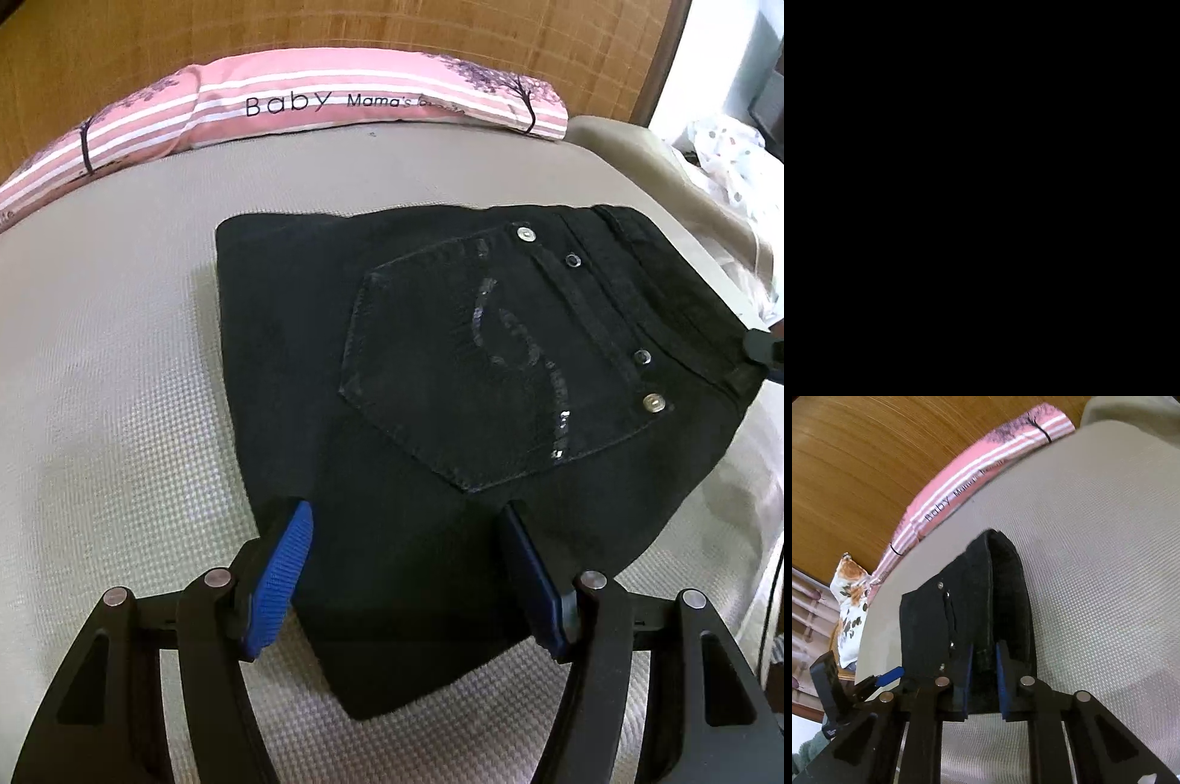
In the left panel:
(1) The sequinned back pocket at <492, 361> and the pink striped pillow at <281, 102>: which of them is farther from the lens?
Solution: The pink striped pillow is the more distant one.
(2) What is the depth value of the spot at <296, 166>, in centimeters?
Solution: 29.6cm or so.
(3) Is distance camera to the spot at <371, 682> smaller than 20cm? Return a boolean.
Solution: True
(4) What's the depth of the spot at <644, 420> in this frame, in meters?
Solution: The depth is 0.140m.
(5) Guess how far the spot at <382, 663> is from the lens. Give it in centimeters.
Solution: I'd estimate 10.1cm.
